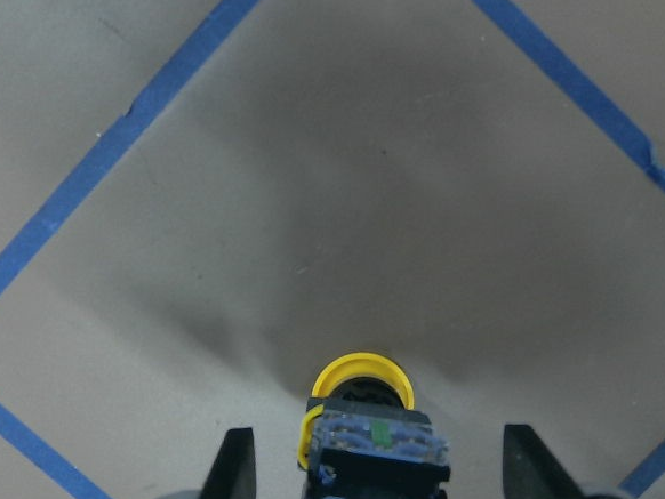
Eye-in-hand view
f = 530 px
- the surface at (37, 448) z distance from camera (centimeters): 20.4
- the surface at (302, 373) distance from viewpoint (centimeters): 20.3
- the surface at (641, 99) z-depth (centimeters): 19.5
